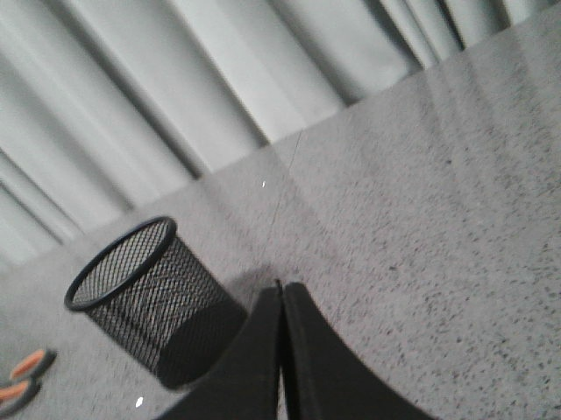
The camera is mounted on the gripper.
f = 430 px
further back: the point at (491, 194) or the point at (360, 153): The point at (360, 153).
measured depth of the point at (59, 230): 85.6 centimetres.
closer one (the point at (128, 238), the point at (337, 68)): The point at (128, 238).
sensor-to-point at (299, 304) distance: 9.8 centimetres.
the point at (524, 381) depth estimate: 18.7 centimetres.
